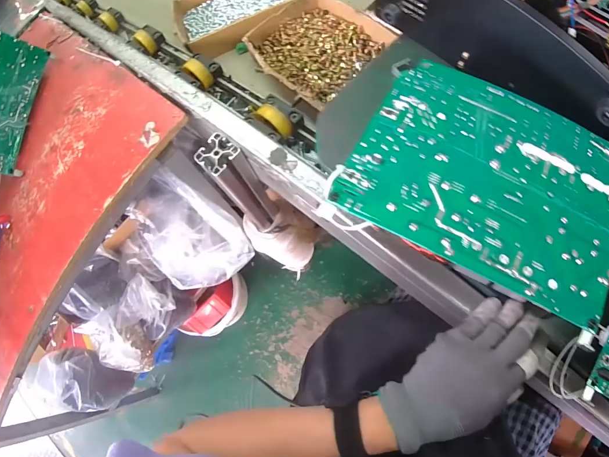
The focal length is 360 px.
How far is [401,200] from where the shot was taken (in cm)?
24.9

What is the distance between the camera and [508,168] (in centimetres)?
23.8

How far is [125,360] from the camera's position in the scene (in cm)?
60.3

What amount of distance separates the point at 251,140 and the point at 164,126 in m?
0.12

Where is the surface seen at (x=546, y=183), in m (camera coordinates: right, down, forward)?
(0.186, -0.036, 0.227)

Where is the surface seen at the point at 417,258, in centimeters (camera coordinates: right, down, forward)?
(9.8, 2.6, 29.5)

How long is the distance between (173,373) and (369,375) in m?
0.93

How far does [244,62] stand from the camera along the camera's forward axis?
18.94 inches

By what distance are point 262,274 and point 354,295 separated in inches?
11.47

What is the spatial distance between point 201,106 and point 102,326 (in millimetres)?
491

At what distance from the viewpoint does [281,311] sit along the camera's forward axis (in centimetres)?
107.1

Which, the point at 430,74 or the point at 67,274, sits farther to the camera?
the point at 67,274

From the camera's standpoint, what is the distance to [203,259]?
1.938 ft

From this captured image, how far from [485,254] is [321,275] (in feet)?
2.83

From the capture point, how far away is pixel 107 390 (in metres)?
0.67

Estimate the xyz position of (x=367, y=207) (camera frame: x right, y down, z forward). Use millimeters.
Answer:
(45, -16, 254)

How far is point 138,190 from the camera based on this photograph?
40.8 cm

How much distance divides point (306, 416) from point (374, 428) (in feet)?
0.19

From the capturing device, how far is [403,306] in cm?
44.3
